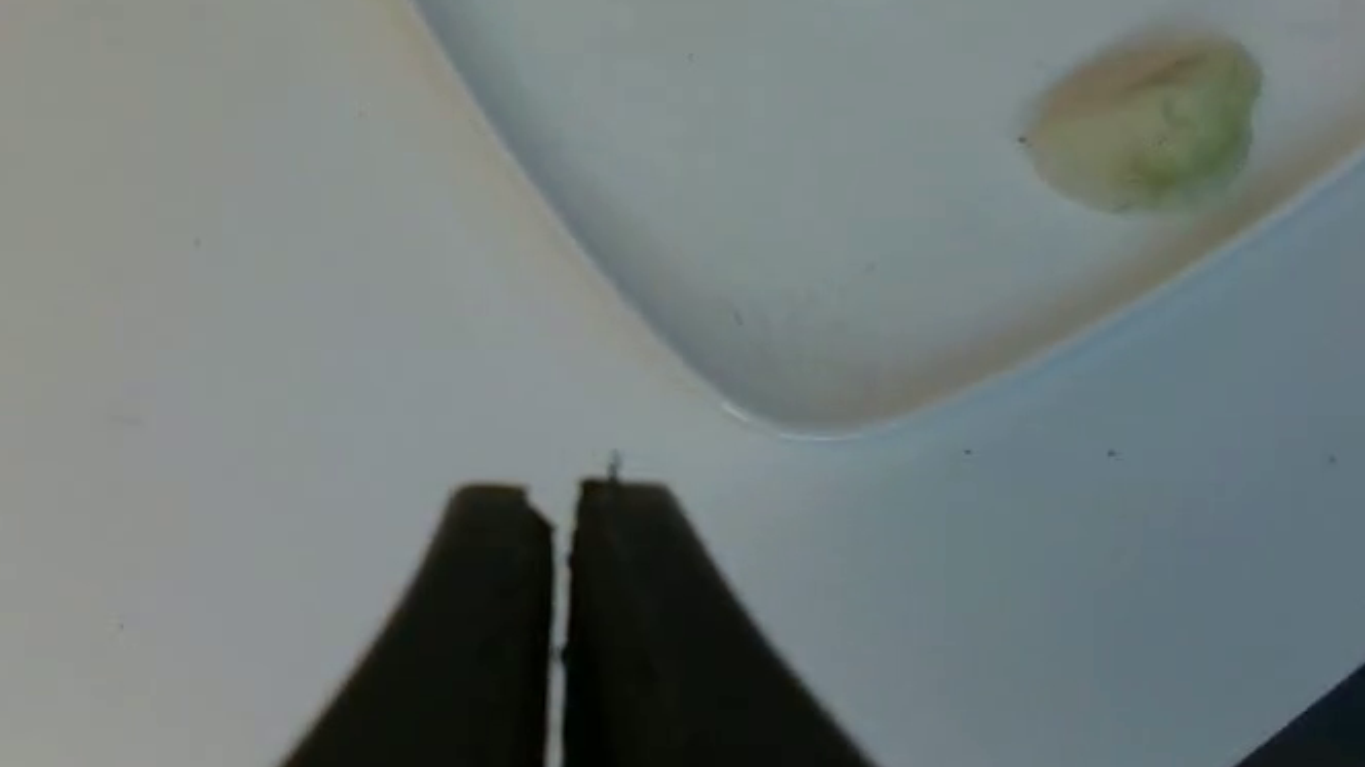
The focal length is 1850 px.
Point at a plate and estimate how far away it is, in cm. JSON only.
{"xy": [759, 101], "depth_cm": 44.2}
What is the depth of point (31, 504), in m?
0.399
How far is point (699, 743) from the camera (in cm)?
8.3
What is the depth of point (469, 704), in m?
0.086
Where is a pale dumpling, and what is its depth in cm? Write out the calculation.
Pixel: (1135, 142)
Opposite edges: (1027, 147), (1251, 113)
Apparent span = √((1251 - 1027)² + (147 - 113)²) = 227 px
Physical span ≈ 5.0 cm
Distance = focal length × physical span / apparent span = 1850 × 5.0 / 227 = 40.7 cm
